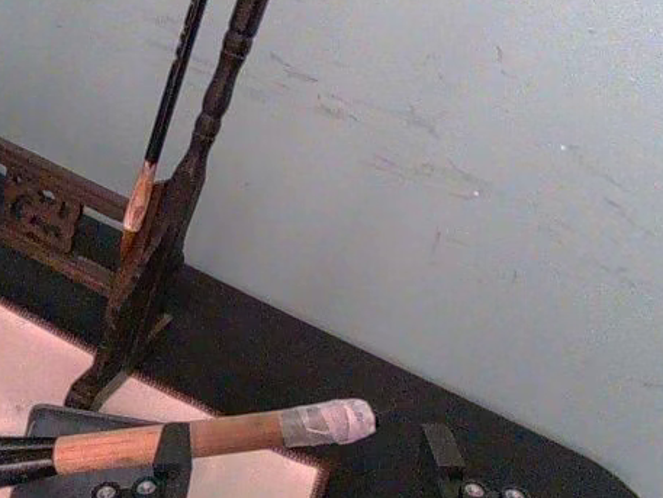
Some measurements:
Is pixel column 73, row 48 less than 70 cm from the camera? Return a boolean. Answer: True
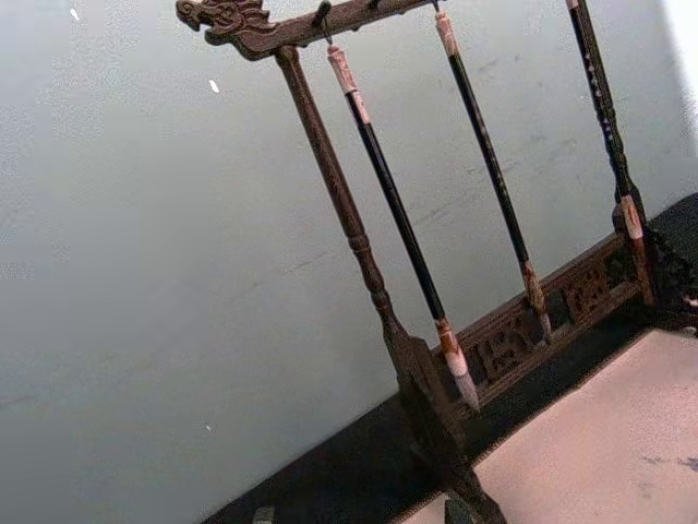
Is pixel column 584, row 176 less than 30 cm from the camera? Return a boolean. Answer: False
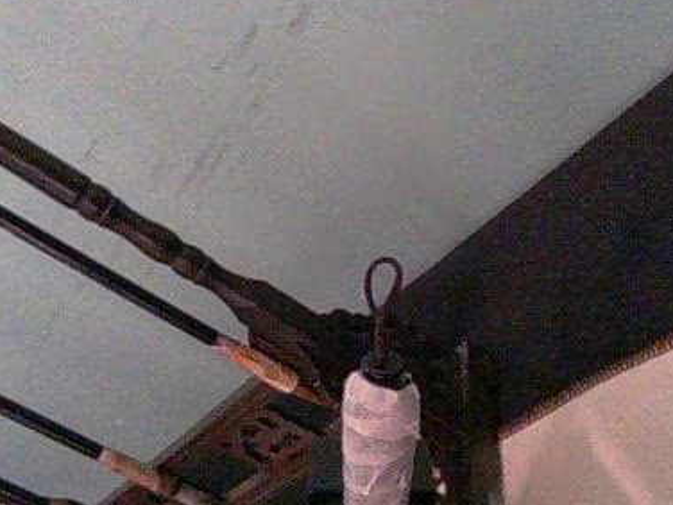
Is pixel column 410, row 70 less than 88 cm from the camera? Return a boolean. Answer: True
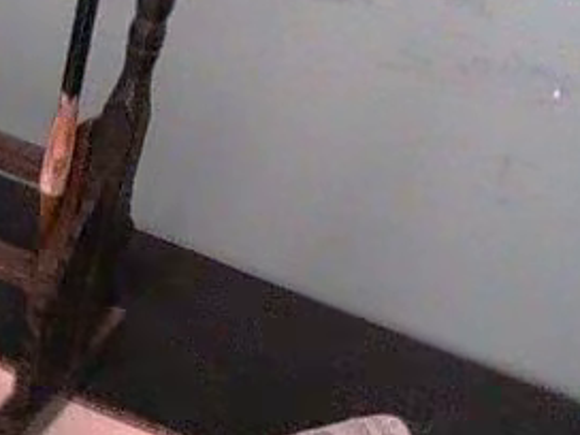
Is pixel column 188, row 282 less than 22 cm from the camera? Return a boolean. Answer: False
